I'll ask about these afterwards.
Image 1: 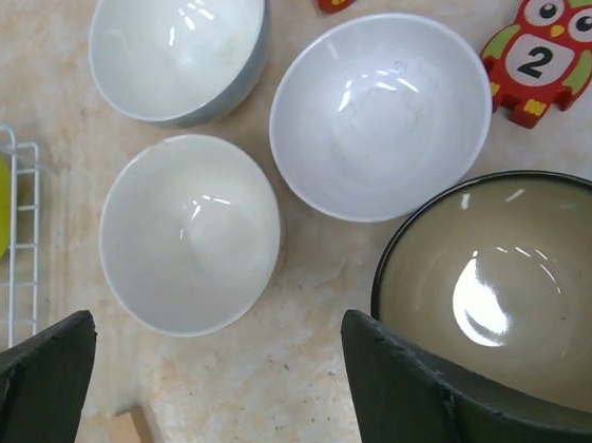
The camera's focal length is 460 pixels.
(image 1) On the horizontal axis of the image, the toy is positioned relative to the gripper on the right.
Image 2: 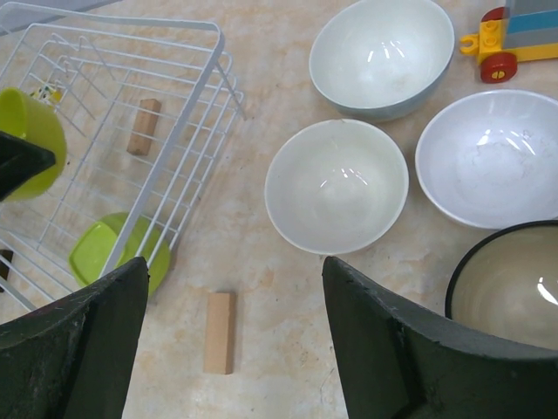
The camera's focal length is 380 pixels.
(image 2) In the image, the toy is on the right.
